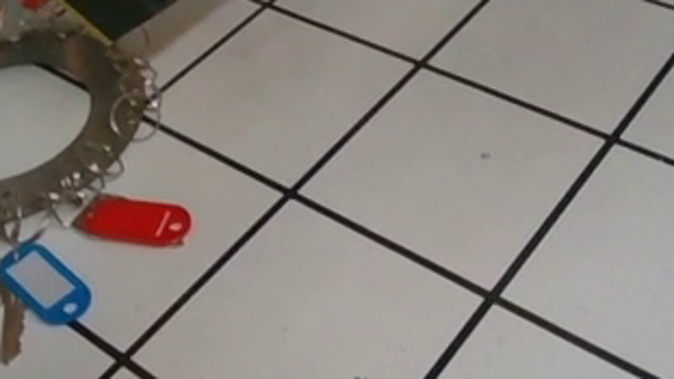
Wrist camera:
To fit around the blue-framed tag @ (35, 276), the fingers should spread 2.2 centimetres.
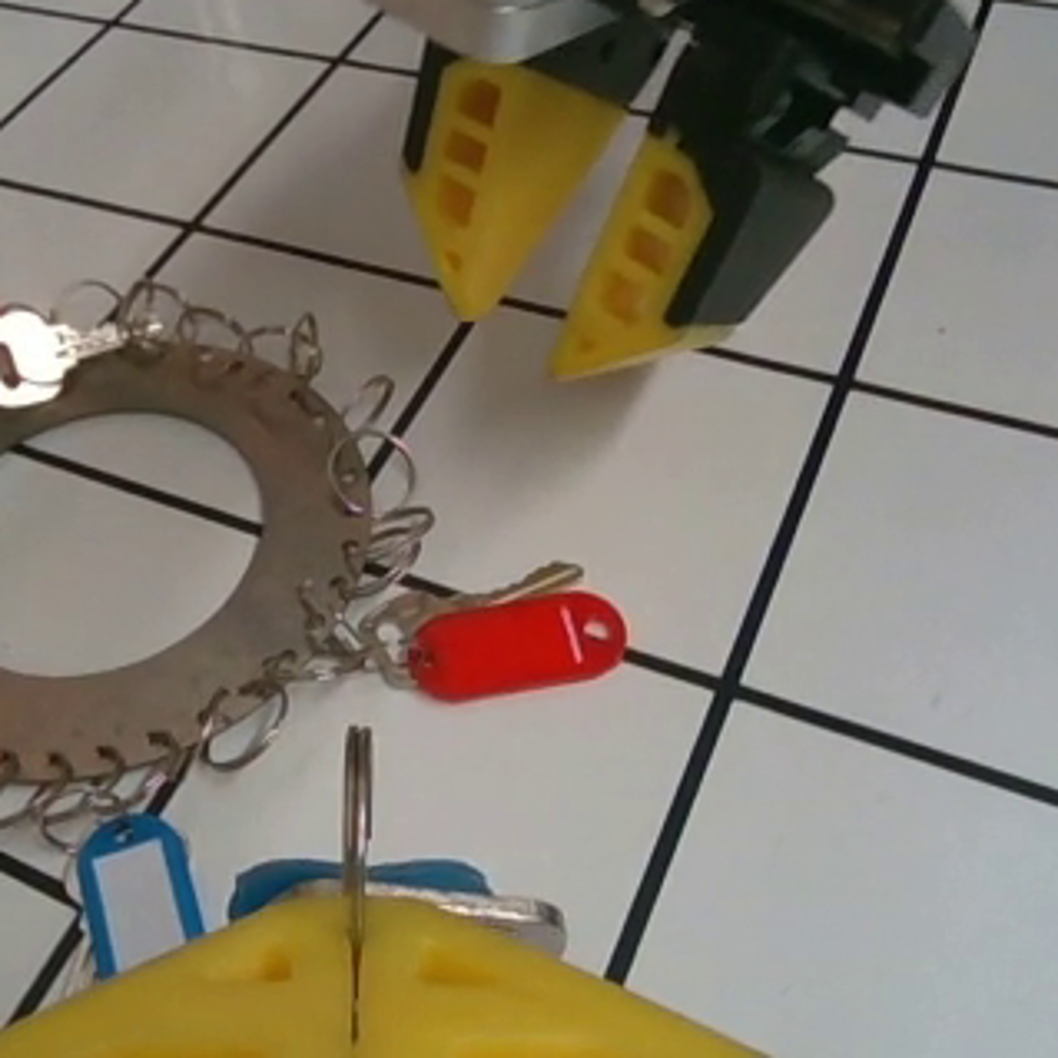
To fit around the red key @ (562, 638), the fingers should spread 1.9 centimetres.
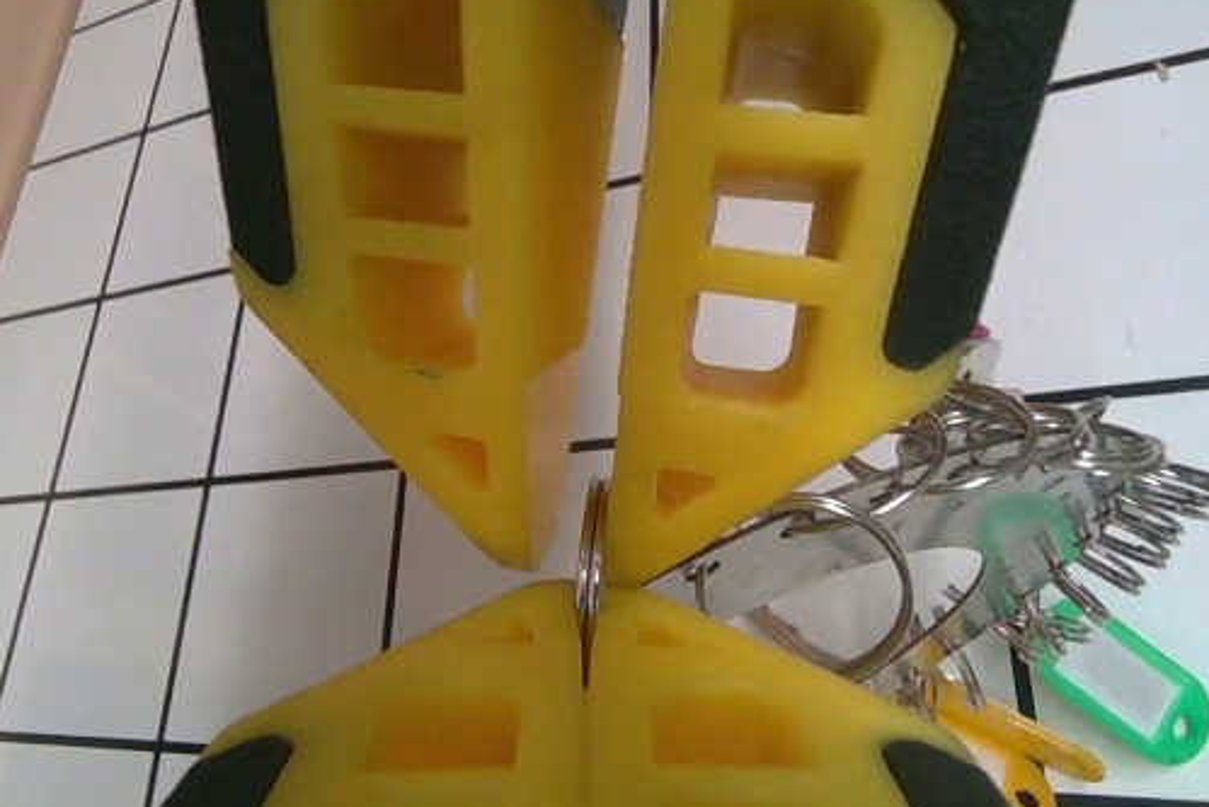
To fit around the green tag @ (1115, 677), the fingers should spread 2.2 centimetres.
